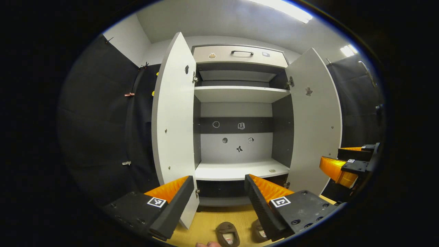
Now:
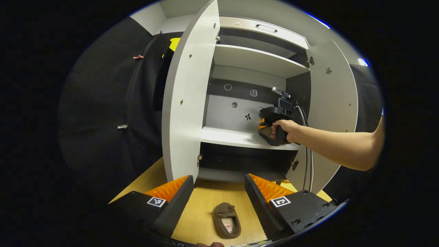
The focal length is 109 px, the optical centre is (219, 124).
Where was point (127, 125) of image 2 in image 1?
[131, 161]
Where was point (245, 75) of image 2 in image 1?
[230, 109]
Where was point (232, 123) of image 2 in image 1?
[225, 157]
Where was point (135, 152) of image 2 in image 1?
[141, 185]
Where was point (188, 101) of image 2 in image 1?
[175, 162]
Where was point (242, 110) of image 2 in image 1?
[233, 144]
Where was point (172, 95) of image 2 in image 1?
[162, 169]
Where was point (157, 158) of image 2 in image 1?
hidden
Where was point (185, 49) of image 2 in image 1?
[159, 131]
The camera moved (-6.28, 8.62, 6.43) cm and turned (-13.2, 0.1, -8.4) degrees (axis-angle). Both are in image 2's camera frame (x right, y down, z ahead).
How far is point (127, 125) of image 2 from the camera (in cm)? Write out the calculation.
Match in image 1: (131, 161)
Lens distortion: too large to triangulate
Depth by eye ≈ 68.2 cm
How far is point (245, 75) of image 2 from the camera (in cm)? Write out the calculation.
Match in image 1: (230, 109)
Lens distortion: too large to triangulate
Depth by eye ≈ 62.9 cm
